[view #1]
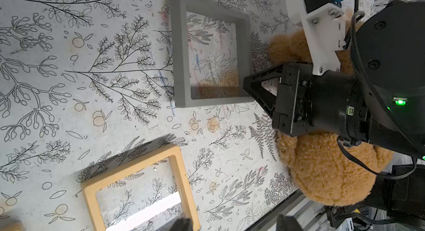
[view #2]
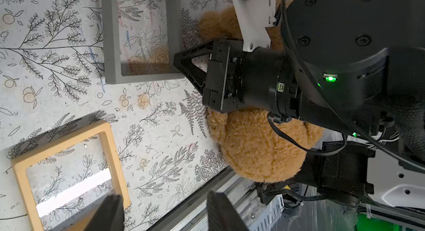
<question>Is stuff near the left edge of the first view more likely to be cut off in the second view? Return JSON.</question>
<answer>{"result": "yes"}</answer>
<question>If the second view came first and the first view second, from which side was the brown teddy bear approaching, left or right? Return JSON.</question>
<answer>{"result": "left"}</answer>
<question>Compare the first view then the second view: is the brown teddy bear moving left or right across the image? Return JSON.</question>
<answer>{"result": "left"}</answer>
